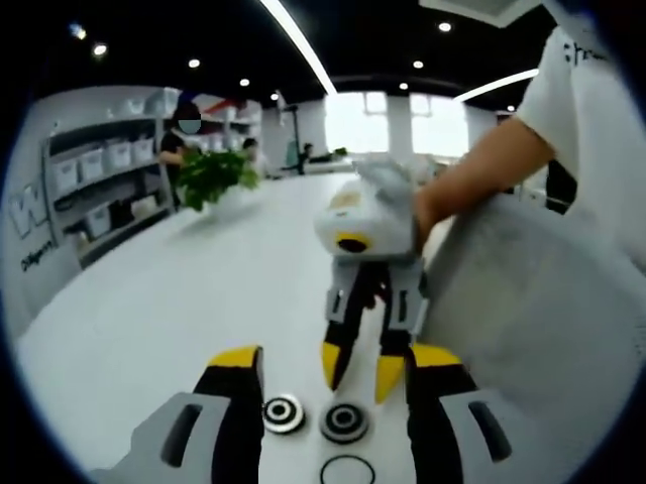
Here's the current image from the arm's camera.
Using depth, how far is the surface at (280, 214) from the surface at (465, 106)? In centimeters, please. About 572.0 cm.
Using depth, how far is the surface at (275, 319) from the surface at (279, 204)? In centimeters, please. About 69.7 cm.
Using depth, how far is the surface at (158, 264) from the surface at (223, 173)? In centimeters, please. About 38.0 cm.
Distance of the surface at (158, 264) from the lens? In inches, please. Roughly 18.3 in.
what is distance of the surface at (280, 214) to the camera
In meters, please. Maybe 0.764 m.
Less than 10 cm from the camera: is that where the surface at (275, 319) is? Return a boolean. False
